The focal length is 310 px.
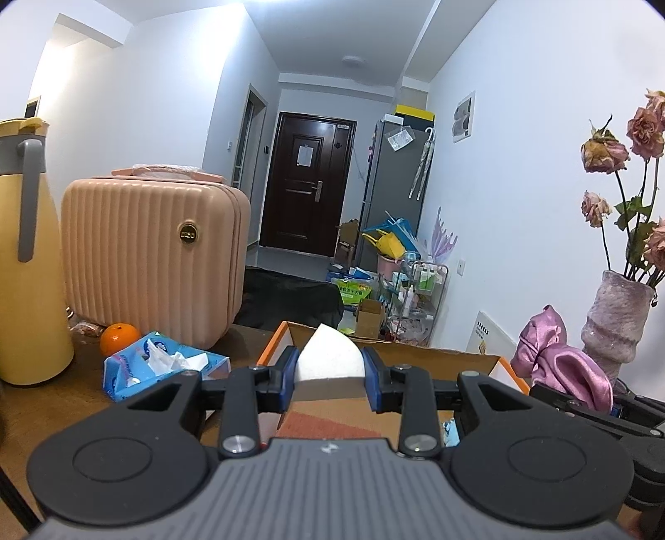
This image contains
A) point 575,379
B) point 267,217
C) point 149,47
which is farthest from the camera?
point 267,217

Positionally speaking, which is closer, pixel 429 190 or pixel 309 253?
pixel 429 190

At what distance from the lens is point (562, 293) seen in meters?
0.814

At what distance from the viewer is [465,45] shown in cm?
183.4

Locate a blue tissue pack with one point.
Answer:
(162, 366)

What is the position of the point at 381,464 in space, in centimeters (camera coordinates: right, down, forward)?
(1.0, 3.7, 5.3)

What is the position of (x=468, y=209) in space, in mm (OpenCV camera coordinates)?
(841, -416, 1743)

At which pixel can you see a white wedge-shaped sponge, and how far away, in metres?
[329,358], 0.134 metres

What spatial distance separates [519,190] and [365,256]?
1.922 metres

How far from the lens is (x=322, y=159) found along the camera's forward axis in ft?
14.338

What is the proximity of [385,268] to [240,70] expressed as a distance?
7.897ft

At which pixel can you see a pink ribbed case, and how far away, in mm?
(154,256), 358 mm

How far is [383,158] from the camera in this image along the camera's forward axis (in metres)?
2.741

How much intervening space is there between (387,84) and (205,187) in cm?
427.7

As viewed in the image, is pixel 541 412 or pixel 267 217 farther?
pixel 267 217

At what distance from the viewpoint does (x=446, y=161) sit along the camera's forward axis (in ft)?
7.384

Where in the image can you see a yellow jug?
(24, 249)

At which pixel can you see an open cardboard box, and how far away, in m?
(436, 358), 0.414 m

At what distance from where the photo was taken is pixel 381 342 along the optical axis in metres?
0.414

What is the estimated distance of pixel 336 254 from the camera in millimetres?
4313

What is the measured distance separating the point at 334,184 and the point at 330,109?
3.768 feet

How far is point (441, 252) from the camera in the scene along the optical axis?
213.7cm
